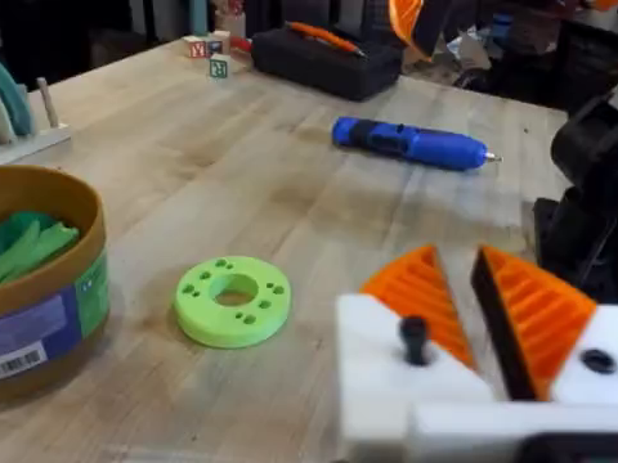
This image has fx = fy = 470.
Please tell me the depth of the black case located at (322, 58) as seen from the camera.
0.776 m.

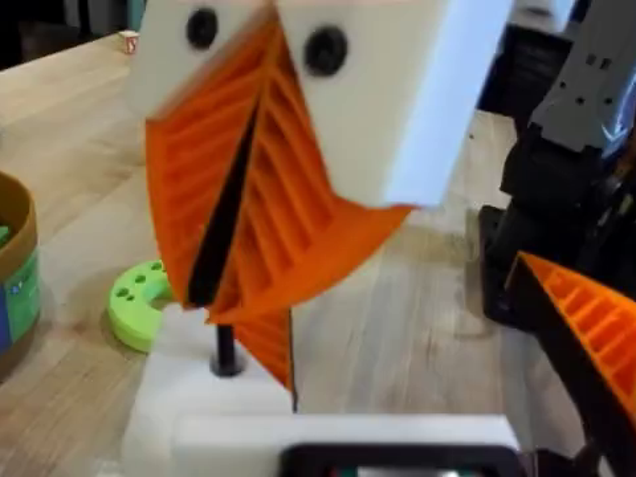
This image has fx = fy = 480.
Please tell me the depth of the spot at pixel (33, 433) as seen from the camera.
0.273 m.

